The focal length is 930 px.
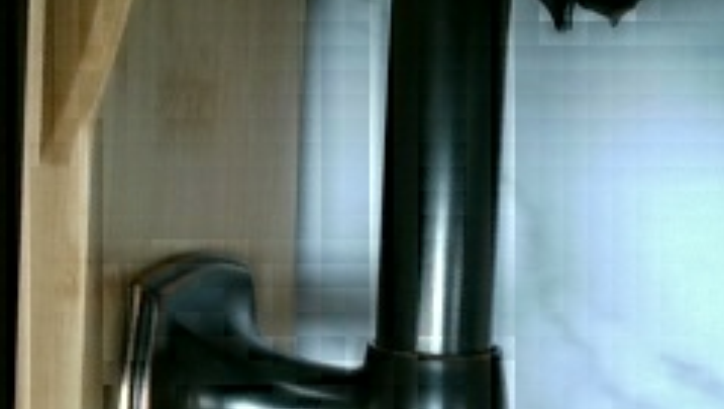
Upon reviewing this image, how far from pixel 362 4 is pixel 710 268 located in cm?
11.4

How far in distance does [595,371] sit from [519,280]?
0.030 meters

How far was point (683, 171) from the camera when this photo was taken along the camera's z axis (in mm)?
233

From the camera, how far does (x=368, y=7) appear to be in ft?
0.831

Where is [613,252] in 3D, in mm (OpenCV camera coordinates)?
(65, 13, 239)

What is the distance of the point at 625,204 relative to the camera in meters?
0.238

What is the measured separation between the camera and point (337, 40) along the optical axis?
0.840 feet

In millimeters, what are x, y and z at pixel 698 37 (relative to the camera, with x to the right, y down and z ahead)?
(84, -42, 231)

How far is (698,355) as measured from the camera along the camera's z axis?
234 millimetres

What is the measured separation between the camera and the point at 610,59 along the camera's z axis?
0.237 meters

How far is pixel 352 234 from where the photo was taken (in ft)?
0.843

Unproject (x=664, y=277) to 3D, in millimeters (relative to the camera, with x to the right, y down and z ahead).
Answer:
(77, 18, 236)

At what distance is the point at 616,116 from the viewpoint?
0.237 metres

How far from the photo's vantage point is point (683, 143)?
0.764 feet

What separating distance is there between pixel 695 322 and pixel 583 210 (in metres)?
0.039
